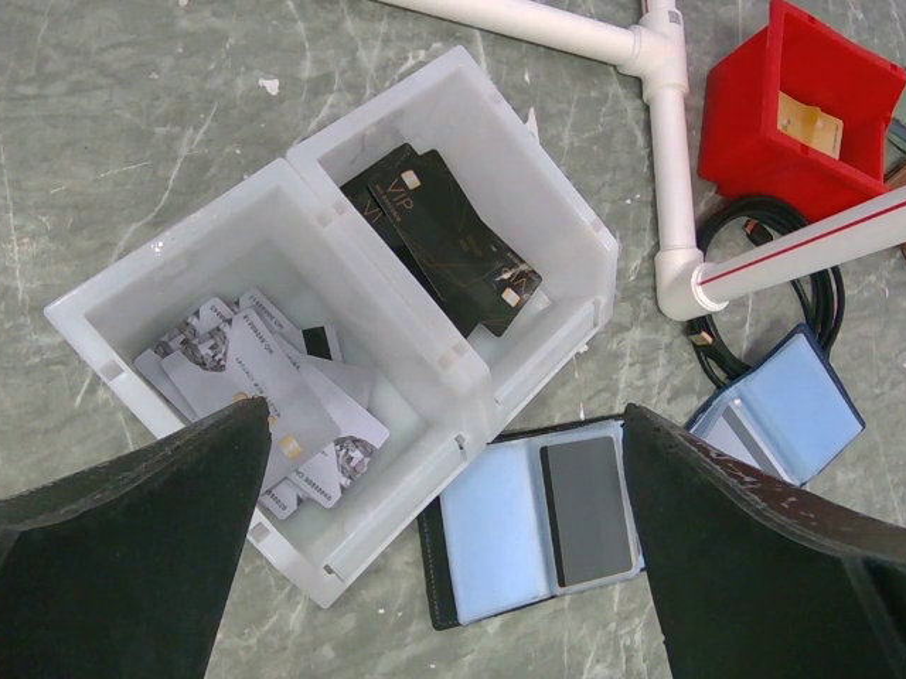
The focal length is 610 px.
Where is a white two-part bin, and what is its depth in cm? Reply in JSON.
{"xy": [281, 239], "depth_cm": 33.3}
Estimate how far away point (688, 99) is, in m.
0.49
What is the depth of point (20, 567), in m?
0.07
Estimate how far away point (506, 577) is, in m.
0.36
